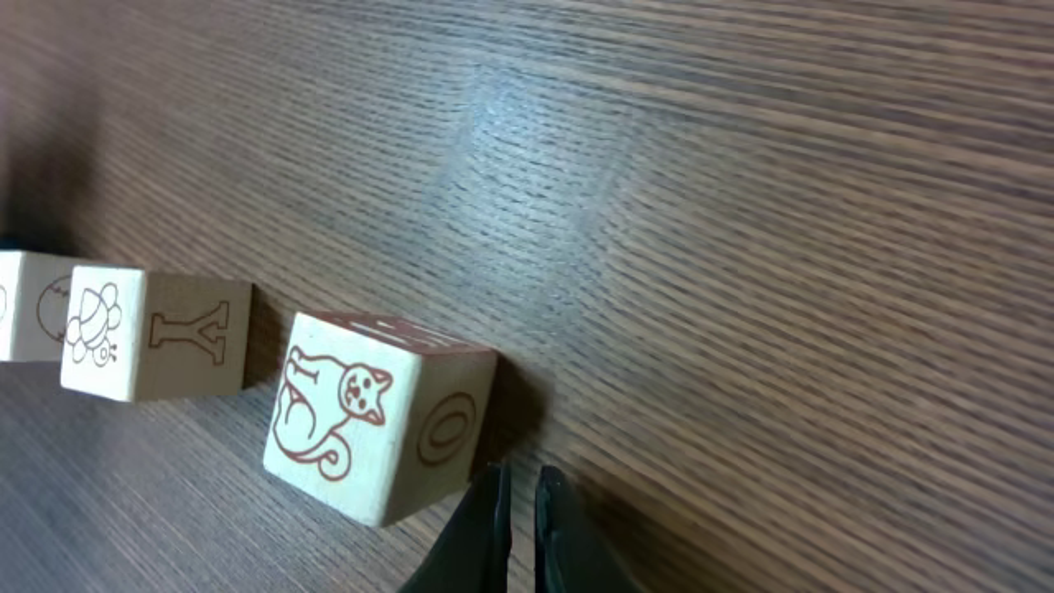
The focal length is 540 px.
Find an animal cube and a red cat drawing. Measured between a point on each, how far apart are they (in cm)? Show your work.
Animal cube: pixel (386, 381), depth ~ 8.8 cm
Red cat drawing: pixel (331, 392), depth ~ 9.3 cm
Gap across the image ~ 1.1 cm
Depth gap = 9.3 - 8.8 = 0.5 cm
Distance = sqrt(gap across the image**2 + depth gap**2) = sqrt(1.1**2 + 0.5**2) = 1.2 cm
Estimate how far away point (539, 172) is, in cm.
11.4
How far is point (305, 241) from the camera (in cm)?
14.0
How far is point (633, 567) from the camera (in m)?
0.099
